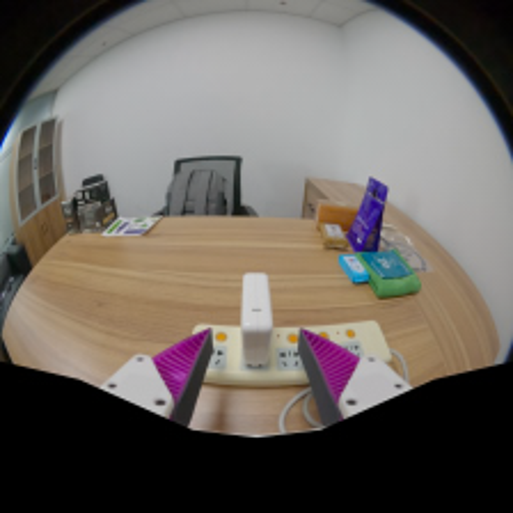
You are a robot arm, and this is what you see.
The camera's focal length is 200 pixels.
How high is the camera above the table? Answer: It's 9.8 in up.
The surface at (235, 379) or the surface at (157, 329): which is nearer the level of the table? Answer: The surface at (157, 329) is lower.
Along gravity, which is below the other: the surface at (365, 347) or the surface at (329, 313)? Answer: The surface at (329, 313) is lower.
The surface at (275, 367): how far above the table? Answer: It's 1.3 in up.
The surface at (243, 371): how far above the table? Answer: It's 1.3 in up.
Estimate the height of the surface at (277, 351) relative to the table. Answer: It's 1.3 in up.
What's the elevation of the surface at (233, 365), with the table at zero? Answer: It's 1.3 in up.
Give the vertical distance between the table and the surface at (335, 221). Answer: Its height is 1.4 in.
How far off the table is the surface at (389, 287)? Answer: Its height is 0.8 in.
